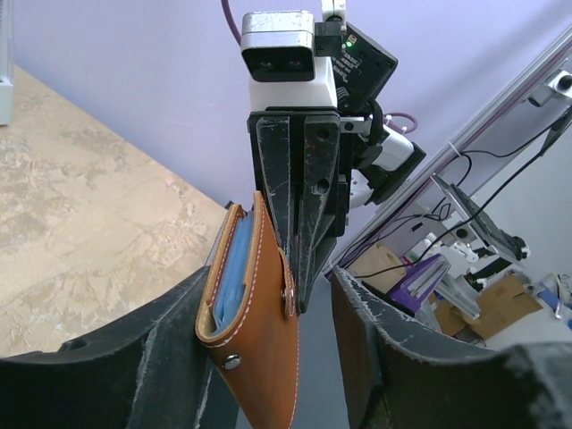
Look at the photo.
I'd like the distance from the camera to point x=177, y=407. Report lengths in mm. 94 mm
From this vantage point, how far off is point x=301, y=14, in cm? 19.3 cm
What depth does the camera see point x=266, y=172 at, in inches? 9.0 in
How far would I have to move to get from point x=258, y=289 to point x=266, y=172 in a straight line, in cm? 11.7 cm
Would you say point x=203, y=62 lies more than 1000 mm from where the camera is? no
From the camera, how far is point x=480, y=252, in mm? 1396 mm
